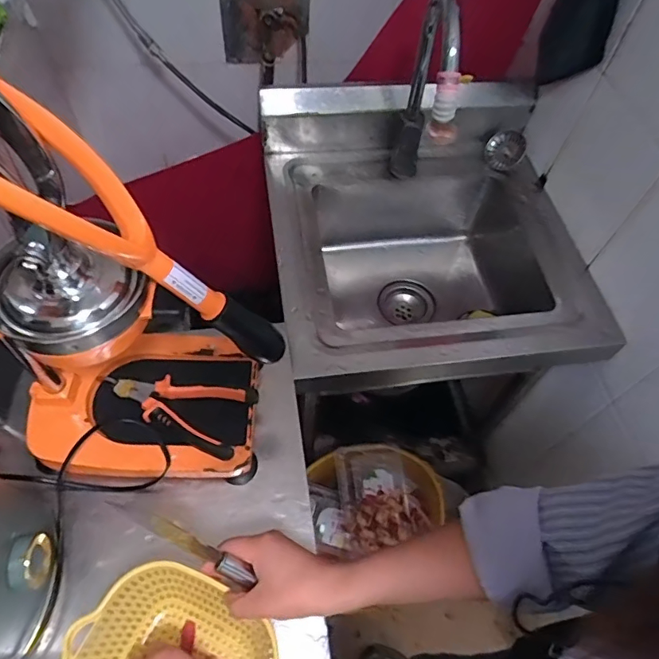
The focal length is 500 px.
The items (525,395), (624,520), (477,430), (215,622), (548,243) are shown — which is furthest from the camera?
(477,430)

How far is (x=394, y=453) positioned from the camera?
1.08 meters

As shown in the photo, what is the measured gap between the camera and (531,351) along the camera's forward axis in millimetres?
718

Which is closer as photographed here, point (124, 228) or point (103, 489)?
point (124, 228)

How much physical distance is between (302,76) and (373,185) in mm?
561

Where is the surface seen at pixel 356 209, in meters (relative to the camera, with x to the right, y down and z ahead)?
(0.052, -0.233, 0.965)

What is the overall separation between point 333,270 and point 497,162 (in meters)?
0.37

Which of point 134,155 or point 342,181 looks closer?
point 342,181

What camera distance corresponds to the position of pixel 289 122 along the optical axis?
0.89 m

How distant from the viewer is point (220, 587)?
1.462 ft

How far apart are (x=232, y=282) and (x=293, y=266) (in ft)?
1.73

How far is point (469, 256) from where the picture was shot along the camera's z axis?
3.362 feet

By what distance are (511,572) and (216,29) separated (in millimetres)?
1276

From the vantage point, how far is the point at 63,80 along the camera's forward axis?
1.24 m

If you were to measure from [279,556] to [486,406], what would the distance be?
98.4cm

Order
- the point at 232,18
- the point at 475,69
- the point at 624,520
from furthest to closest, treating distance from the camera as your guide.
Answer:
the point at 475,69 → the point at 232,18 → the point at 624,520

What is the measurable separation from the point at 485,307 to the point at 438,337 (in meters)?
0.30

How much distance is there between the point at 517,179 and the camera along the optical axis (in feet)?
3.03

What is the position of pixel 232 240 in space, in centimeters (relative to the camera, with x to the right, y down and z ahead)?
(-22.4, -20.5, 114.6)

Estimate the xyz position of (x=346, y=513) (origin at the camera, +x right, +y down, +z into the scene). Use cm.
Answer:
(3.5, 37.7, 101.6)

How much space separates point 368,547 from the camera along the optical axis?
0.95 metres

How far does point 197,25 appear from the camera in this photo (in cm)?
118.7

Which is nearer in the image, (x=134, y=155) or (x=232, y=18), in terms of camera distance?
(x=232, y=18)
